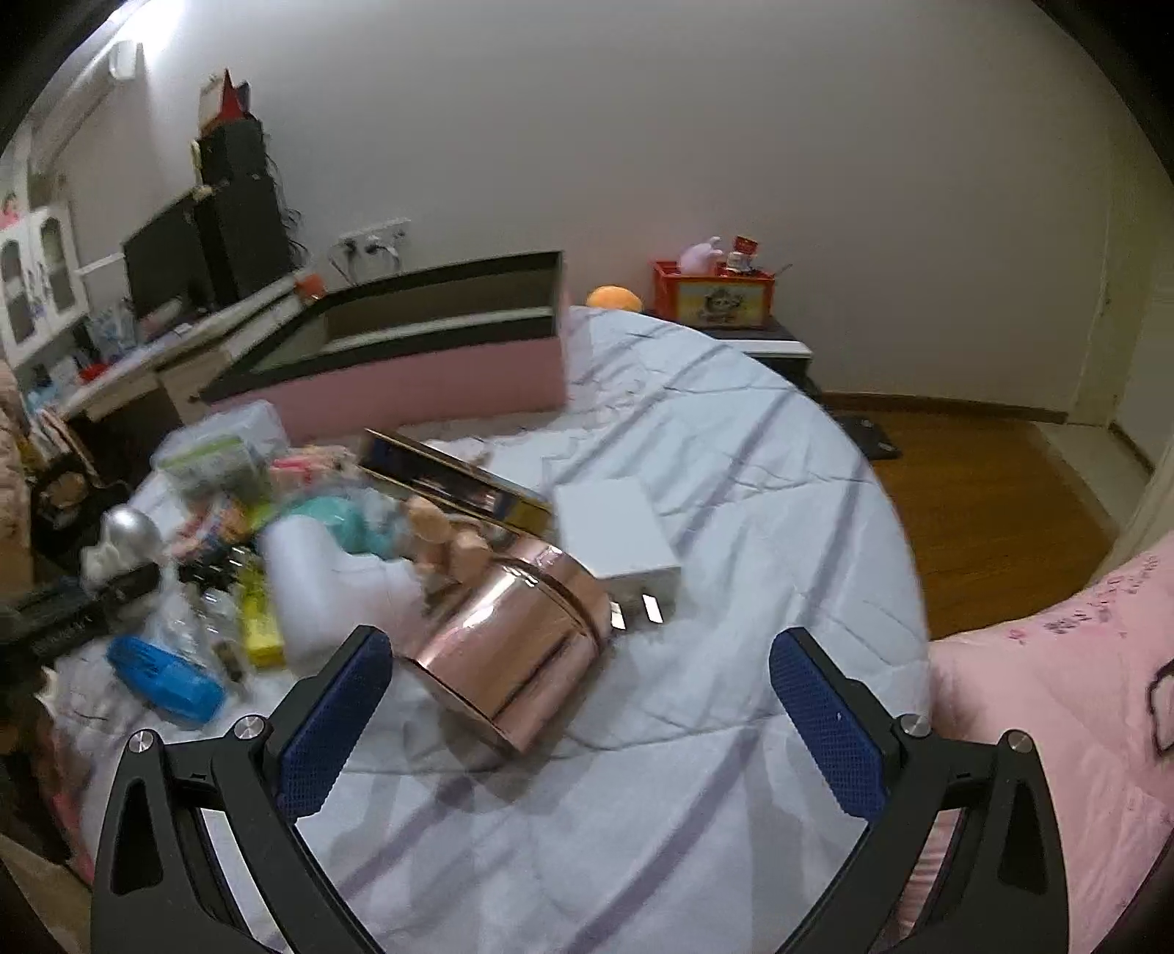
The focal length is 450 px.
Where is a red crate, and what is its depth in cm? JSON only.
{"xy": [690, 299], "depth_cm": 109.5}
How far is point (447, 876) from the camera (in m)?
0.09
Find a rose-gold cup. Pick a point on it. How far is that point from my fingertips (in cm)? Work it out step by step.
Where the fingertips would meet: pixel (581, 627), depth ≈ 12.9 cm
Rose-gold cup: pixel (503, 654), depth ≈ 11.1 cm
Ahead = object depth - fingertip depth = 11.1 - 12.9 = -1.8 cm
Right of the fingertips ≈ -2.0 cm
Down from the fingertips ≈ 0.3 cm
Straight-line distance = √(ahead² + right² + down²) = √((-1.8)² + (-2.0)² + 0.3²) = 2.7 cm
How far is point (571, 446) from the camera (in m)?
0.23
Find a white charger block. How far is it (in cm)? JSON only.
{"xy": [609, 525], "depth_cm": 16.0}
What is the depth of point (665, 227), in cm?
114.0
